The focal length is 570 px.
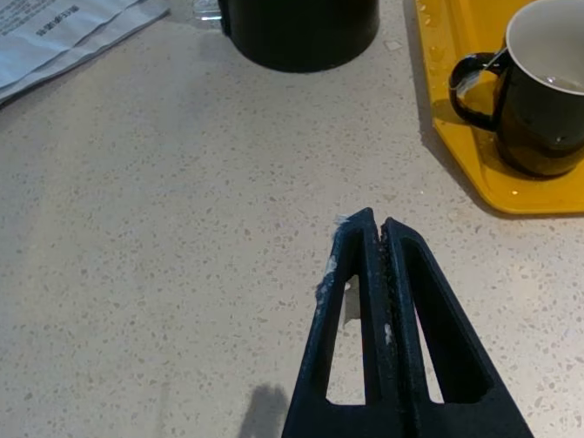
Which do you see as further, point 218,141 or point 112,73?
point 112,73

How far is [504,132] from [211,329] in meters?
0.237

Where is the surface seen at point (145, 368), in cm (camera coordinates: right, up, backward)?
(-9.0, -9.3, -35.0)

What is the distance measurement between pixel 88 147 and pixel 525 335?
0.348 m

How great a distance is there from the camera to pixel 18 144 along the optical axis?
458 mm

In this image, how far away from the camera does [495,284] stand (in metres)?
0.364

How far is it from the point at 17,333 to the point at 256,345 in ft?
0.508

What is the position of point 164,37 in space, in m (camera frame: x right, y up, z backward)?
(-0.111, 0.160, -0.517)

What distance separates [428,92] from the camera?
1.516 feet

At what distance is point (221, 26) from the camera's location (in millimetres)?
517

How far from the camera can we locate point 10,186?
1.431 ft

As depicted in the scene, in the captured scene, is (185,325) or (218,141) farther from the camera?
(218,141)

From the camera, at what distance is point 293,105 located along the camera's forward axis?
1.517 feet

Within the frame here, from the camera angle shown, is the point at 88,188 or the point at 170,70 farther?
the point at 170,70

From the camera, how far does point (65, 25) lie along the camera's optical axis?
0.520m

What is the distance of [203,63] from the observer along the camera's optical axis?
0.496 meters

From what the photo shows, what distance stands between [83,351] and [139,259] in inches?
2.77

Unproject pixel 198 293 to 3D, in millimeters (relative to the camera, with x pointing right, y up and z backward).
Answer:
(-61, -49, -376)

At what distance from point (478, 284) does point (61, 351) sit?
0.272 meters

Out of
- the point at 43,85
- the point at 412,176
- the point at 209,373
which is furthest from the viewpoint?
the point at 43,85

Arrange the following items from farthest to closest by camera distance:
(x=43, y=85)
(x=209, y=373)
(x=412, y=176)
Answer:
1. (x=43, y=85)
2. (x=412, y=176)
3. (x=209, y=373)

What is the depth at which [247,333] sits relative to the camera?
1.176ft

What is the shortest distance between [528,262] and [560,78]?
0.142 meters
